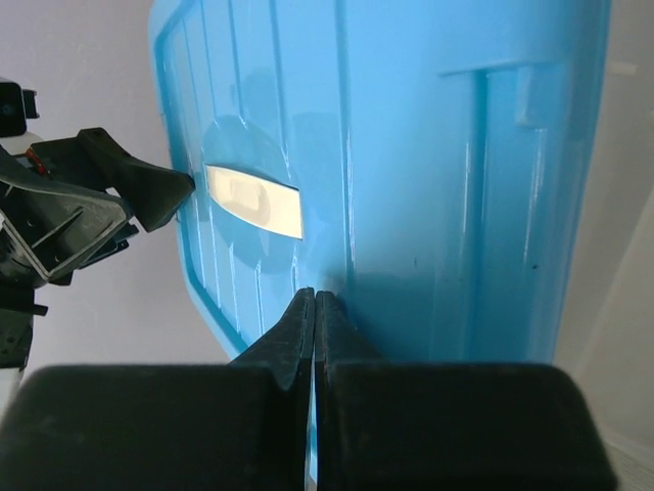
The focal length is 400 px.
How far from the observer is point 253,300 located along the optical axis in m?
0.217

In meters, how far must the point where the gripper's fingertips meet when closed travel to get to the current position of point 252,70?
0.092

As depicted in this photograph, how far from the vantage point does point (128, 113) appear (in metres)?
0.690

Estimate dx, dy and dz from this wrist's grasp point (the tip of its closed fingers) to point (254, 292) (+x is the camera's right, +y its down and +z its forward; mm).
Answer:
(-33, 4, 63)

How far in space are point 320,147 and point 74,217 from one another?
0.692ft

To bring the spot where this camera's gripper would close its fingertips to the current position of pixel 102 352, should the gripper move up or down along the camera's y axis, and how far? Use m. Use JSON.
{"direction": "down", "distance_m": 0.185}

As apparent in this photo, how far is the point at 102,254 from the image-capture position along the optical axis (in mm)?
309

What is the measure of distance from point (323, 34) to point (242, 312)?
169 millimetres

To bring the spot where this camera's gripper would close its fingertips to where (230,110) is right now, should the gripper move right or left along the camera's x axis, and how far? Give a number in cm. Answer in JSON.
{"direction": "left", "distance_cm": 4.1}

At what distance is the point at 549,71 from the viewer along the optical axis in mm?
67

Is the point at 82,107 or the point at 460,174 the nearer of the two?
the point at 460,174

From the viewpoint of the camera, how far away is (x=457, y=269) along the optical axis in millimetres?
88

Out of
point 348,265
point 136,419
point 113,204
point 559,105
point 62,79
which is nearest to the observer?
point 136,419

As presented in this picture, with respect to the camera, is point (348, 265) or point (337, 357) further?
point (348, 265)

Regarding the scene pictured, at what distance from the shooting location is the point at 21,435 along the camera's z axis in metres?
0.031

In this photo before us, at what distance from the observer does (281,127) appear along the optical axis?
14.7 centimetres

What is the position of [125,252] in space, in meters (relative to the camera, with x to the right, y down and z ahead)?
(-0.374, 0.004, 0.761)

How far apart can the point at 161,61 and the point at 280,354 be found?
28.3 centimetres

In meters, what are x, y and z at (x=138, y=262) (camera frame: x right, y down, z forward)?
(-0.357, 0.024, 0.781)

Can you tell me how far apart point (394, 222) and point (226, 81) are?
126mm

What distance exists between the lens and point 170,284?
0.832m

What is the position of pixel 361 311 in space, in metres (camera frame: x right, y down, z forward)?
(0.012, 0.019, 0.123)

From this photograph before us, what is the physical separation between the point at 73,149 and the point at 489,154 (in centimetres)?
34.8

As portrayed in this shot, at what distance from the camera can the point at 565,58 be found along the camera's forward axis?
0.066 meters

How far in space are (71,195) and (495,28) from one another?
0.874 feet

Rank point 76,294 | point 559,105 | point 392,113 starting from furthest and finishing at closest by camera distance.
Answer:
point 76,294
point 392,113
point 559,105

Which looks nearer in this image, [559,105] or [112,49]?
[559,105]
